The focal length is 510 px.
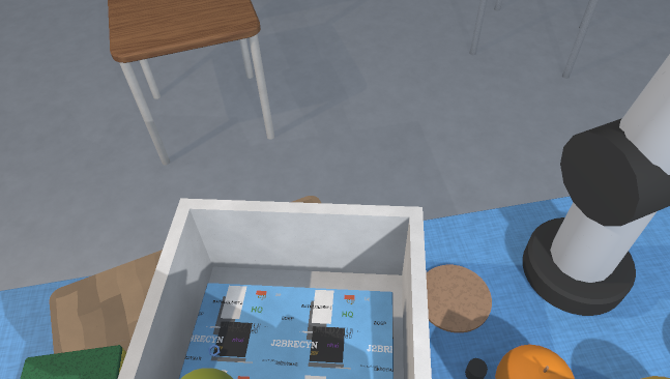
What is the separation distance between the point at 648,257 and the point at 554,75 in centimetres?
158.8

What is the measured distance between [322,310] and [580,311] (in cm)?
28.9

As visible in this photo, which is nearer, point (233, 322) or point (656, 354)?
point (233, 322)

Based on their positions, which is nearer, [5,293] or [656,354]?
[656,354]

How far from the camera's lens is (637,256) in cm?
62.3

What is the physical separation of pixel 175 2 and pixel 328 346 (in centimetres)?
142.8

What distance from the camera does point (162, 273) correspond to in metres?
0.489

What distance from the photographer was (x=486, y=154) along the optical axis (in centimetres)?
175.9

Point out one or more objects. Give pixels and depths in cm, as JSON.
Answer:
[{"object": "coaster", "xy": [457, 298], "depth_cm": 59.0}, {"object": "cap", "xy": [475, 370], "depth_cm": 52.2}]

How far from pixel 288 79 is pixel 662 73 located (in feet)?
5.835

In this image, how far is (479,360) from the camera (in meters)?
0.528

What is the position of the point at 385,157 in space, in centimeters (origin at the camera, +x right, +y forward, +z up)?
(17.7, 176.5, 11.1)

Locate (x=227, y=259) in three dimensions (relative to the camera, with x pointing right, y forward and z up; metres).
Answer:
(-0.130, 0.613, -0.084)

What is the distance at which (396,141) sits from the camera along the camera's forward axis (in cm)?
181.5

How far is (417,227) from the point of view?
1.687ft

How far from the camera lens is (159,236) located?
1581 mm

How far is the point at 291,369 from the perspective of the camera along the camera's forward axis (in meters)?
0.476
